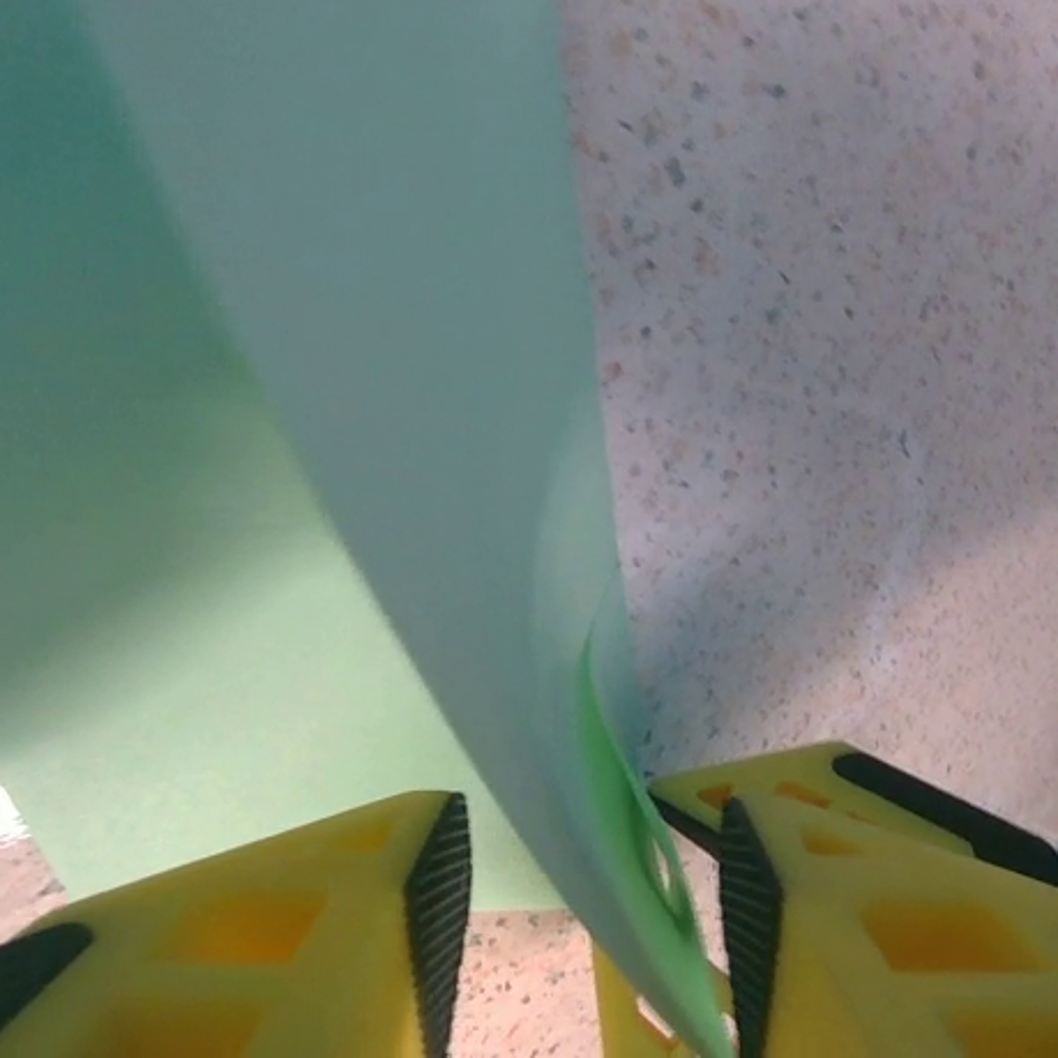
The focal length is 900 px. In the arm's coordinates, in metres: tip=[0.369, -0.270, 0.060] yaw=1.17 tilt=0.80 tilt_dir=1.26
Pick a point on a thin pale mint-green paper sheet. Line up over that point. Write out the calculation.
Thin pale mint-green paper sheet: at (84, 526)
Where the gripper would land: (350, 654)
Error right in the picture ≈ -0.029 m
Error up in the picture ≈ 0.028 m
Picture right, in the arm's axes = (cos(yaw), sin(yaw)) = (cos(1.17), sin(1.17)) = (0.390, 0.921)
Picture up, in the arm's axes = (-sin(yaw), cos(yaw)) = (-0.921, 0.390)
Move = error right × picture right + error up × picture up = -0.029 × (0.390, 0.921) + 0.028 × (-0.921, 0.390) = (-0.037, -0.016) m
Target = tip + move = (0.369, -0.270) + (-0.037, -0.016) = (0.332, -0.286) m
Length of the move = √((-0.037)² + (-0.016)²) = 0.040 m
Lined up before the move (within 0.02 m)? 0.040 ≥ 0.02, so no
